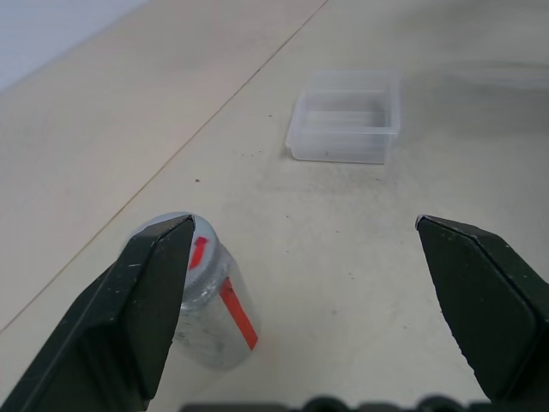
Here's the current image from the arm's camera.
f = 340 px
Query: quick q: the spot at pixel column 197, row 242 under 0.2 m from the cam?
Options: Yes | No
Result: Yes
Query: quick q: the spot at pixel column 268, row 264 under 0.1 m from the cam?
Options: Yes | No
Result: No
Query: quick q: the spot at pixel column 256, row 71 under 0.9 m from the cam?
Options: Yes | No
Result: Yes
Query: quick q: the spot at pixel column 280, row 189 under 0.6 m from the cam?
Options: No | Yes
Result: Yes
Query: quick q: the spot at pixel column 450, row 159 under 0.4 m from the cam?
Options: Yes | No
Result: Yes
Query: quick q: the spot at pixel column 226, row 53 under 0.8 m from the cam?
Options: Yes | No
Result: Yes
